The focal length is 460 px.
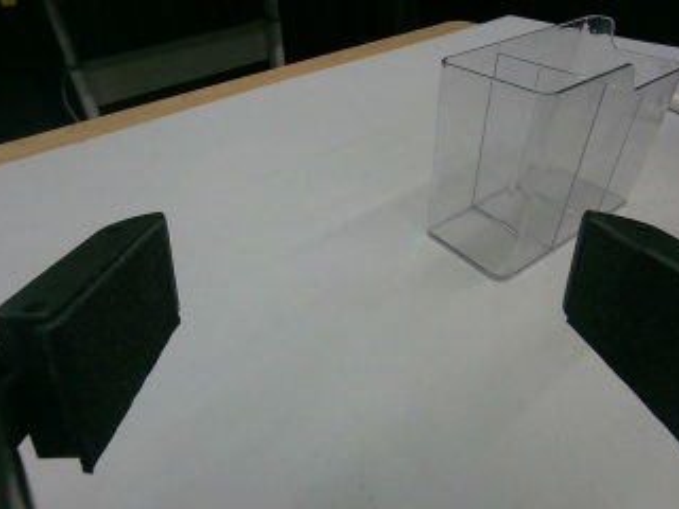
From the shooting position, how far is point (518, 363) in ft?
0.67

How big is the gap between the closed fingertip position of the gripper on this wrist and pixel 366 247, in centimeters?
16.4

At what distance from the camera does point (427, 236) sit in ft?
0.92

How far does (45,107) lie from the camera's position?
1.62 meters

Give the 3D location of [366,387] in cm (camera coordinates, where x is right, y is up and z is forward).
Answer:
(1.1, -5.8, 20.0)

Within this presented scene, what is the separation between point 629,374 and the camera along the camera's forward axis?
0.257ft

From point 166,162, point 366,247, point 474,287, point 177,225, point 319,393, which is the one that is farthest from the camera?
point 166,162

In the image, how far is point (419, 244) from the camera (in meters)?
0.28

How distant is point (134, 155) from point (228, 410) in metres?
0.27

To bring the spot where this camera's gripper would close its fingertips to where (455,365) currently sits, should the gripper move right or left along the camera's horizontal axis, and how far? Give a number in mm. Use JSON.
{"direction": "right", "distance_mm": 42}

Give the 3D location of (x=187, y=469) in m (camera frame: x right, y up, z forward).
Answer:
(-0.058, -0.082, 0.175)

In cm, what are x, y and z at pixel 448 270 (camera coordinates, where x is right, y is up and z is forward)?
(6.1, -0.9, 25.6)

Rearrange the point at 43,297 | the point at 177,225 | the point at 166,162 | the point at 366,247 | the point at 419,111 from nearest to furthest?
the point at 43,297 → the point at 366,247 → the point at 177,225 → the point at 166,162 → the point at 419,111

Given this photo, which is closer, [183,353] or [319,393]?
[319,393]

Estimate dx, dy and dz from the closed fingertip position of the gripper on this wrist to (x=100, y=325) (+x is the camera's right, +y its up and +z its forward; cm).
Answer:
(-4.7, -0.9, -4.1)

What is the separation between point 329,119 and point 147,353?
1.208ft

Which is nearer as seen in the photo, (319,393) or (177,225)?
(319,393)

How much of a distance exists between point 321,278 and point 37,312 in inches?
7.76

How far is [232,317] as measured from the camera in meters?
0.24

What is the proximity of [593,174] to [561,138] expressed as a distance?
0.180ft

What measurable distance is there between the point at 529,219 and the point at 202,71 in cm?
181.4

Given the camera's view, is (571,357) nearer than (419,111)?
Yes

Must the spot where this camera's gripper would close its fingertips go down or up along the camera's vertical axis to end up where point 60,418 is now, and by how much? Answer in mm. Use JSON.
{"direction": "down", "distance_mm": 21}

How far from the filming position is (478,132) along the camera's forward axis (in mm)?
215

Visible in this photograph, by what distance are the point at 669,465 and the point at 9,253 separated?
359mm

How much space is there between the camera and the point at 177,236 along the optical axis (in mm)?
294

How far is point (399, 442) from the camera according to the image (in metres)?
0.18
